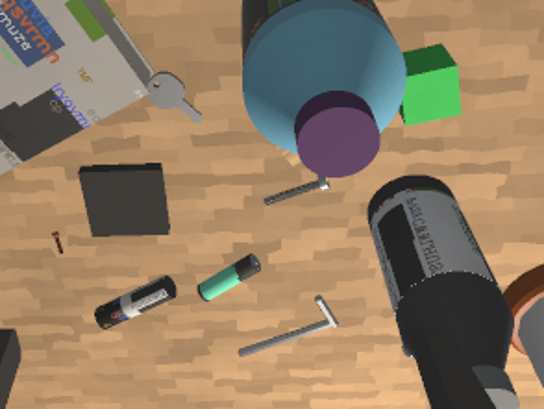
- the cube located at (430,86) side relative to gripper (left/right): right
- lateral correction for the bolt located at (298,191): right
- the tile located at (124,198) lateral side relative to the gripper: left
- Euclidean distance to the bottle located at (319,60) from fingertips (cm): 14
- end effector tip to the battery located at (228,276) distance (cm): 33
